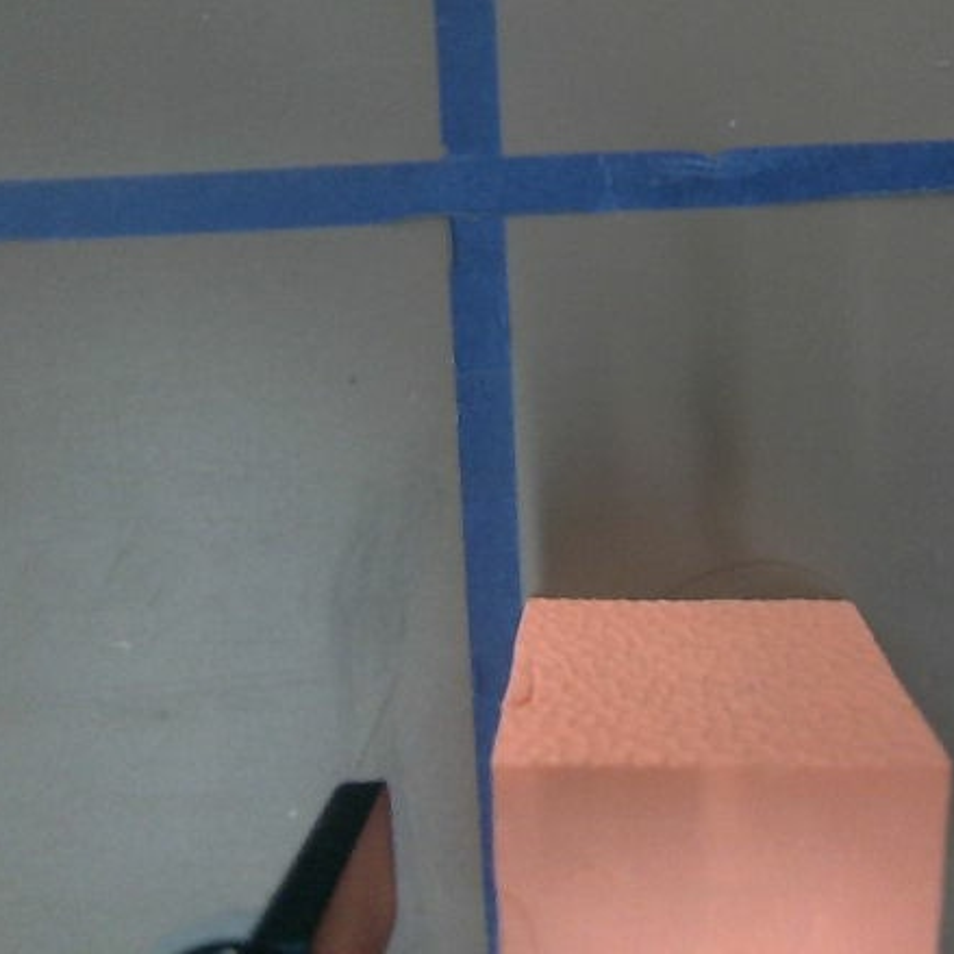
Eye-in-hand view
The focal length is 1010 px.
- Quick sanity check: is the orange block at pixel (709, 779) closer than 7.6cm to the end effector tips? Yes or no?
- Yes.
